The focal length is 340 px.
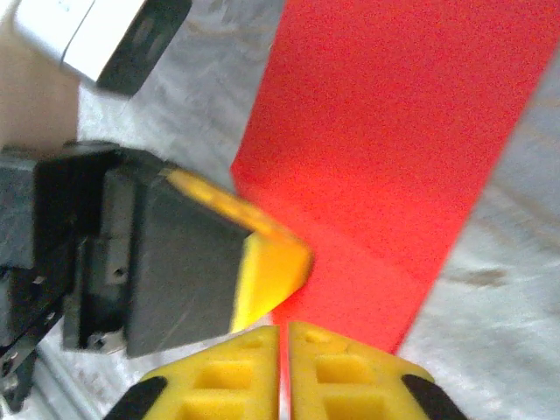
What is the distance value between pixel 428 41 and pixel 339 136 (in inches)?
1.69

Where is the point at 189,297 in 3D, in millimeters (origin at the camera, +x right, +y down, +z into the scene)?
(-29, 28, 107)

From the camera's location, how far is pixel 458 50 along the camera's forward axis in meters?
0.107

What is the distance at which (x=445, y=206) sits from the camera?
0.364ft

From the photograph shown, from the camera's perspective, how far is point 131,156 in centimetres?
12.0

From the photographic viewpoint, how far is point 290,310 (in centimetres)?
14.7

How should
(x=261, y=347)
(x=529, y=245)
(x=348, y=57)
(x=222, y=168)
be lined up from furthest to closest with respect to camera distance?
(x=222, y=168) → (x=348, y=57) → (x=529, y=245) → (x=261, y=347)

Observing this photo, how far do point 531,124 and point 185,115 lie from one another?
0.149m

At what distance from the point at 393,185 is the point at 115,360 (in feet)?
0.699

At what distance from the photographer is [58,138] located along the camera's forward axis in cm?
11.0

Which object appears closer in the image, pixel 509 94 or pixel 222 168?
pixel 509 94

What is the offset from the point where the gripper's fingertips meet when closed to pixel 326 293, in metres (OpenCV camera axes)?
(0.017, -0.002, 0.043)

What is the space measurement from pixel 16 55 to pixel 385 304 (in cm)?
13.5

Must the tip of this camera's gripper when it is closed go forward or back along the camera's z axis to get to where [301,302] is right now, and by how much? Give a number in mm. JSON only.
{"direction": "forward", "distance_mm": 50}

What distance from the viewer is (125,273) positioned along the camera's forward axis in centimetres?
10.8

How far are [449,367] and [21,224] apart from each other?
129 millimetres

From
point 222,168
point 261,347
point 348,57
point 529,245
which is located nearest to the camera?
point 261,347

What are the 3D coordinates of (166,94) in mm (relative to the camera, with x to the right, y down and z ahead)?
(-63, -63, 187)

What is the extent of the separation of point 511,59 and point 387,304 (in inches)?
3.43

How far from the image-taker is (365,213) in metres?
0.127

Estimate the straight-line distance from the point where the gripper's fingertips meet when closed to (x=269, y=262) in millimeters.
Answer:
28

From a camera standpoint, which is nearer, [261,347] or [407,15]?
[261,347]

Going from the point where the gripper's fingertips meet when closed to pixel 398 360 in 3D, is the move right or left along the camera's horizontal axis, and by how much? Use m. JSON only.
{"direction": "right", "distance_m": 0.023}

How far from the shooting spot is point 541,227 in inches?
3.84

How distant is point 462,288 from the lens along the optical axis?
0.359 ft

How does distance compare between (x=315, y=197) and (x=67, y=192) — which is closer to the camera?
(x=67, y=192)

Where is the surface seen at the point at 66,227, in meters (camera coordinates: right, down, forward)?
(-0.057, 0.004, 0.090)
